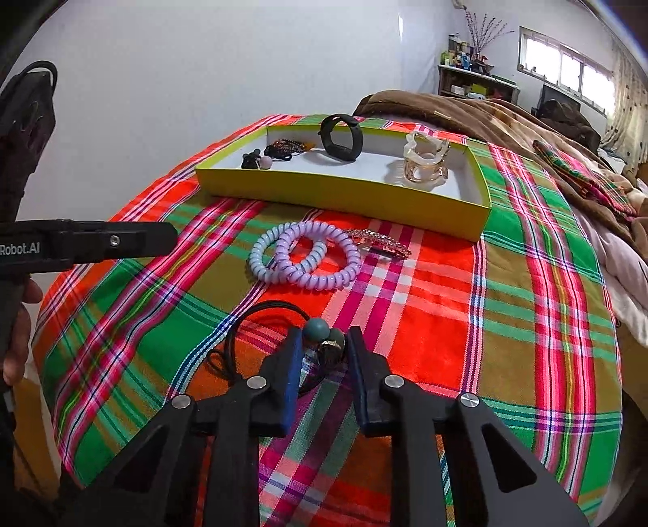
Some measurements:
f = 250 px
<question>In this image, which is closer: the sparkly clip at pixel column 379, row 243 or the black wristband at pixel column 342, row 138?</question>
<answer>It looks like the sparkly clip is nearer.</answer>
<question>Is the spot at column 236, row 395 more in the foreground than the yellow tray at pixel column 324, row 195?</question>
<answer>yes</answer>
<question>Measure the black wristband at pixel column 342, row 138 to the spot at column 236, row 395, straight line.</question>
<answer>About 0.308 metres.</answer>
